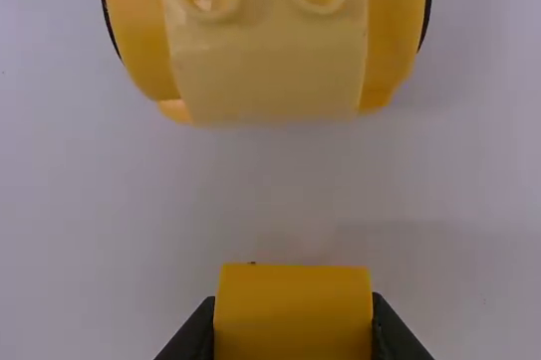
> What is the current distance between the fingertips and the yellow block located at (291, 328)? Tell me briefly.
Measured at the fingertips, my distance to the yellow block located at (291, 328) is 0.6 in.
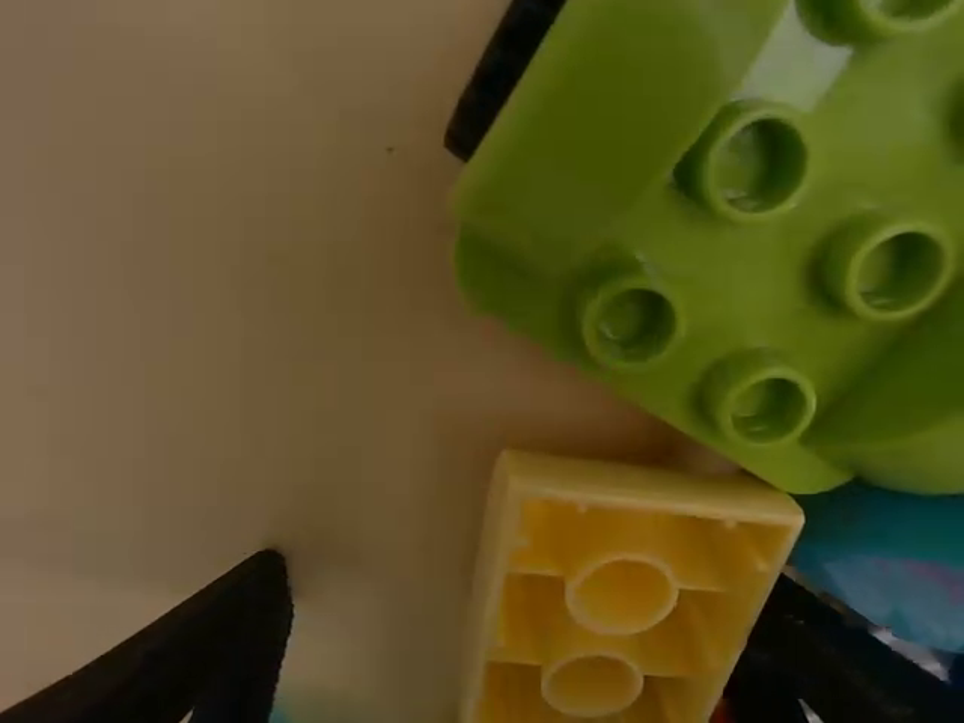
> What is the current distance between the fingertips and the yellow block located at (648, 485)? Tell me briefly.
Measured at the fingertips, my distance to the yellow block located at (648, 485) is 1.6 in.
